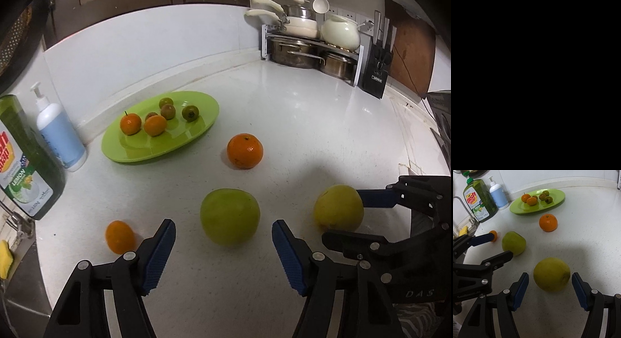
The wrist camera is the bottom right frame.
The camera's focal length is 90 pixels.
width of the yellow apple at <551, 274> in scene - 4.9 cm
